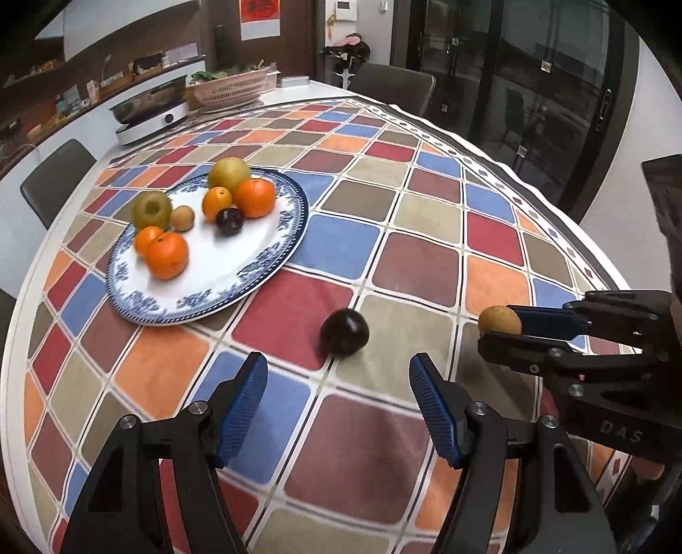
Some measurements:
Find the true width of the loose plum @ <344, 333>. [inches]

1.1 inches

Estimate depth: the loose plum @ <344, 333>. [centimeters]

14.6 centimeters

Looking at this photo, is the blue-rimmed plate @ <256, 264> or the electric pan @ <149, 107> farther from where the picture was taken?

the electric pan

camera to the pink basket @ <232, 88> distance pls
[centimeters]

50.1 centimeters

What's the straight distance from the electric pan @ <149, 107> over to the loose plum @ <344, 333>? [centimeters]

78.9 centimeters

